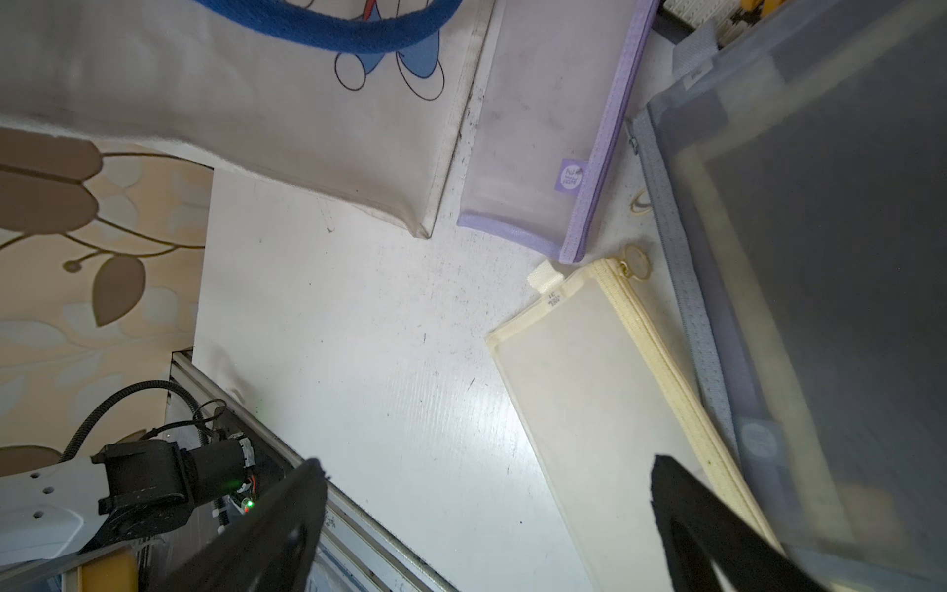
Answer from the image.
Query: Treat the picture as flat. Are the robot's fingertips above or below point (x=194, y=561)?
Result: The robot's fingertips appear above point (x=194, y=561) in the picture.
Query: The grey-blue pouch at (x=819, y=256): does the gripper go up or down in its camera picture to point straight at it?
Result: Up, in the image.
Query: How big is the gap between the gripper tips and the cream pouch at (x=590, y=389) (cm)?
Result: Estimated at 15.1 cm.
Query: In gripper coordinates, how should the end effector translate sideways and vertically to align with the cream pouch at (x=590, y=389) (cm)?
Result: Move 7.3 cm right and 7.0 cm down.
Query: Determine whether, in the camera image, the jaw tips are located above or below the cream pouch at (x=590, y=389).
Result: In the camera image, the jaw tips are below the cream pouch at (x=590, y=389).
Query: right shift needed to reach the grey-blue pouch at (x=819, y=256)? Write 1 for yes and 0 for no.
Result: 1
